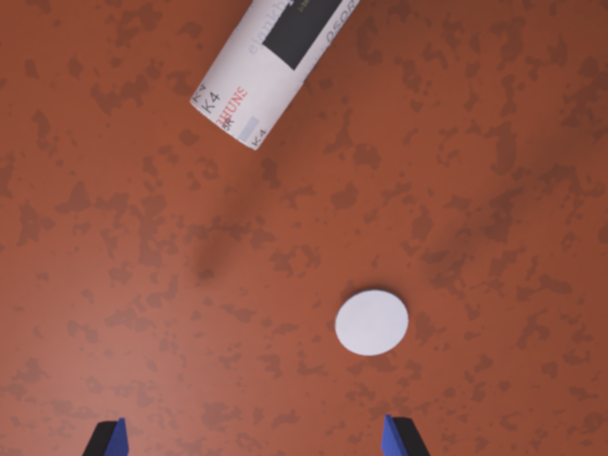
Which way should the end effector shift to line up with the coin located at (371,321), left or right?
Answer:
Right.
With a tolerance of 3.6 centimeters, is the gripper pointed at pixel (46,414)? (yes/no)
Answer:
No.
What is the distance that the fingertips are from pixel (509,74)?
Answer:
11.8 centimeters.
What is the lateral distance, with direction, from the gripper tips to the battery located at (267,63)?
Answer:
0.3 centimeters to the right.
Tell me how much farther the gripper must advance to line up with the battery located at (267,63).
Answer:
2.4 centimeters.
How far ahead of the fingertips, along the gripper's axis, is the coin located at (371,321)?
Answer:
4.0 centimeters.
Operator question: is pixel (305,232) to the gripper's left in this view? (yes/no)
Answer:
No.
